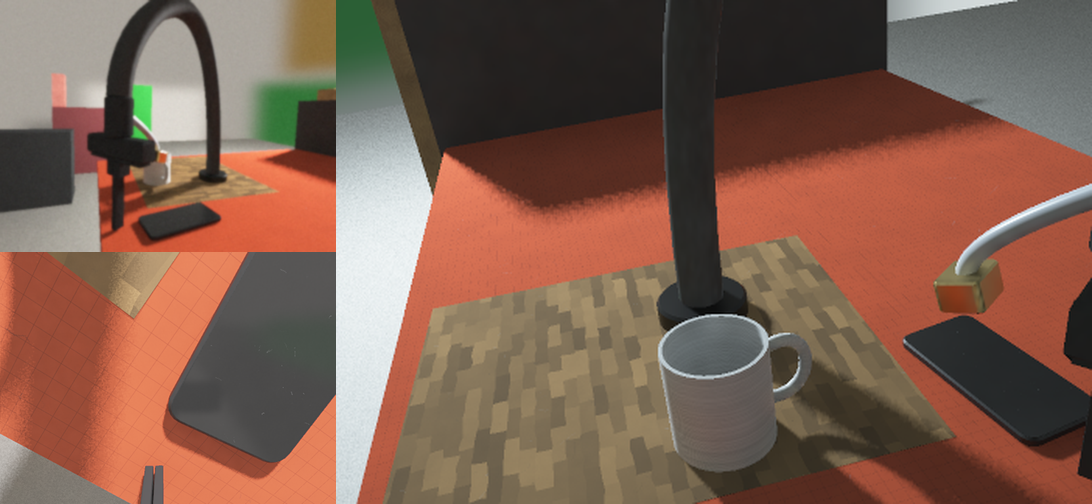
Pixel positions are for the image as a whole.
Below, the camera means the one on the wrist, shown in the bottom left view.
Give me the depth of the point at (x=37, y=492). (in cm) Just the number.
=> 93.2
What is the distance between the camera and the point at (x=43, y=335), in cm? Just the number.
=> 10.3
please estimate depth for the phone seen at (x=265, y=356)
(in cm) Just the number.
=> 9.8
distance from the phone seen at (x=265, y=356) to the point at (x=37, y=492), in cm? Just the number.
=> 117.2
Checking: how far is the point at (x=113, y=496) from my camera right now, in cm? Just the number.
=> 94.0
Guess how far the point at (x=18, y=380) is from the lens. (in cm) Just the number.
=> 11.0
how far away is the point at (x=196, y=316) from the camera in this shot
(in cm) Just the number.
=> 10.1
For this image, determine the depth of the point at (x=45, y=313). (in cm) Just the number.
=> 10.0
